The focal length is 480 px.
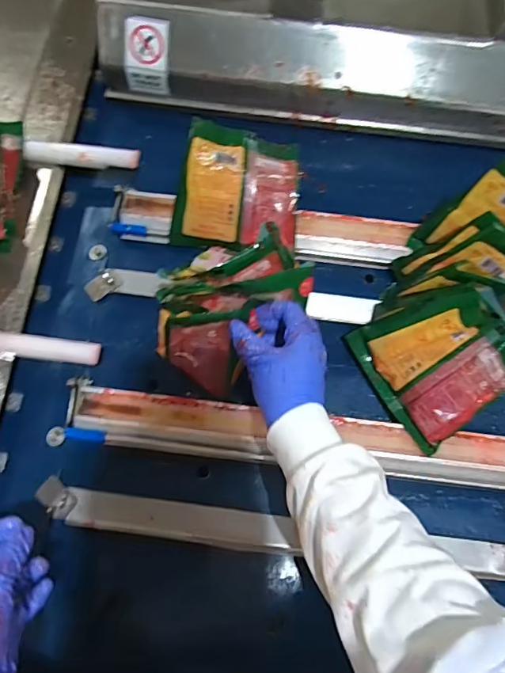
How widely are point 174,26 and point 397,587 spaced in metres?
0.602

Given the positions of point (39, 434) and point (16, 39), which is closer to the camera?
point (39, 434)

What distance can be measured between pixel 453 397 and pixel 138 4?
552mm

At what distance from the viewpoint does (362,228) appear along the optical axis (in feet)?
1.828

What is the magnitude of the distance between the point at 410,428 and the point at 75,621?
0.374m

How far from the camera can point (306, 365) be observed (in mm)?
420

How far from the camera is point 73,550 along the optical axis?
18.31 inches

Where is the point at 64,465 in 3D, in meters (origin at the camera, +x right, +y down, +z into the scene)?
(-0.194, 0.133, 0.495)

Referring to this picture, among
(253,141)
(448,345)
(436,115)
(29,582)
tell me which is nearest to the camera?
(29,582)

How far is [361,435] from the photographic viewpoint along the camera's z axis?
49.4 centimetres

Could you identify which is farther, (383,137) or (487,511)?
(383,137)

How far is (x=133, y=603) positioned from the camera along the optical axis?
0.482 meters

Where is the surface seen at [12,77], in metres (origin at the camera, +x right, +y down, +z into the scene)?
(-0.302, -0.325, 0.604)

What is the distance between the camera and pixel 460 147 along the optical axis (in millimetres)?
636

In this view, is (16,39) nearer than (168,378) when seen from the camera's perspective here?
No

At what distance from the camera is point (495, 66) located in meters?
0.559

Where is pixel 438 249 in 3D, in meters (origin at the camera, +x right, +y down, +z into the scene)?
(0.199, -0.093, 0.513)

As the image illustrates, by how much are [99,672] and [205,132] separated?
1.798ft

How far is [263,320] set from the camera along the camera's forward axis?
1.568 feet

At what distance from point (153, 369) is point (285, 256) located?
0.629ft

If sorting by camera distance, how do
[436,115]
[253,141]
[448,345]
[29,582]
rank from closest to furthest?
[29,582], [448,345], [253,141], [436,115]

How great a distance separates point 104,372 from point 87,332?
50 mm

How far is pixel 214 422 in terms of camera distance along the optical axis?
19.50 inches
